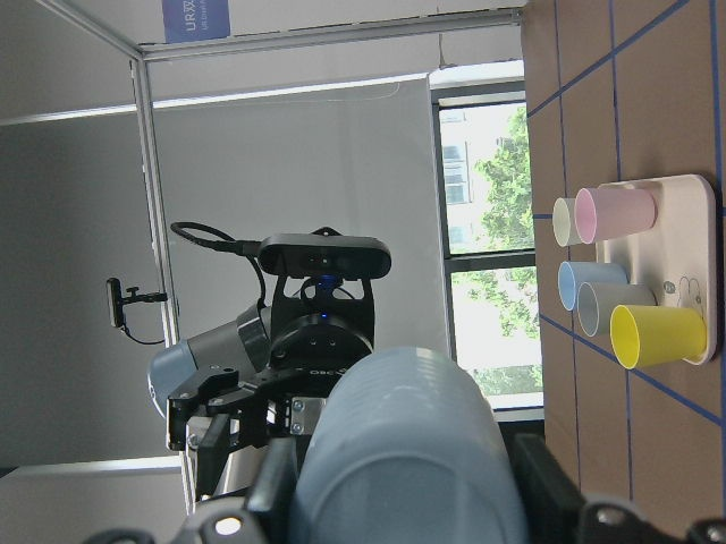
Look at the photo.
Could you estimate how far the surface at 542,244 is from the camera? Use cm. approx. 122.2 cm
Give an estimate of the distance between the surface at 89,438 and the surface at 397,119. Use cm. approx. 196.0 cm
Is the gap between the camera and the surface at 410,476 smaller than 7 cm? no
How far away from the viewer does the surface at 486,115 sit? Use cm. approx. 234.6 cm
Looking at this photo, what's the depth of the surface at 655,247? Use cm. approx. 69.8 cm
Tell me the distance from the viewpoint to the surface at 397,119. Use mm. approx. 2144 mm
